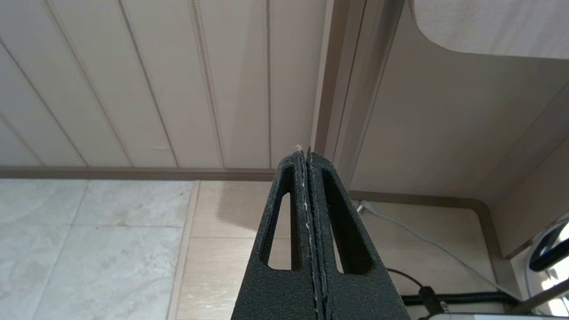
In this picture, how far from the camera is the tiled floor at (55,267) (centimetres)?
About 77.7 centimetres
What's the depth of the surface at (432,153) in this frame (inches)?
About 30.8 inches
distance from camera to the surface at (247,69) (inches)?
About 26.5 inches
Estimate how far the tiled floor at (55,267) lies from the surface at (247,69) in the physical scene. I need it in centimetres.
About 64.2 centimetres
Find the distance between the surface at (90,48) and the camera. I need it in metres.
About 0.642 metres
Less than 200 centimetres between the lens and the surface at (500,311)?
Yes
